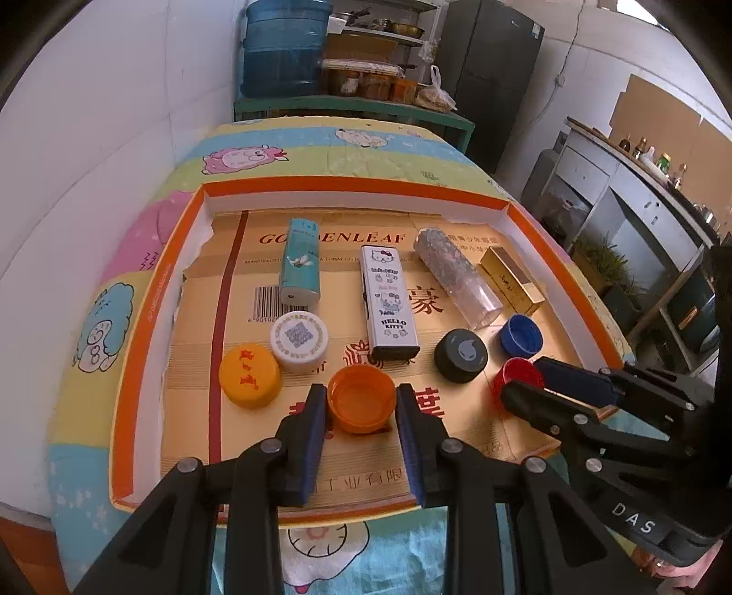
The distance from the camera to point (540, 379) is 0.140 m.
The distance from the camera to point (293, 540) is 0.088 m.
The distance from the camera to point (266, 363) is 0.122 m.
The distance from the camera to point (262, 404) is 0.120 m.
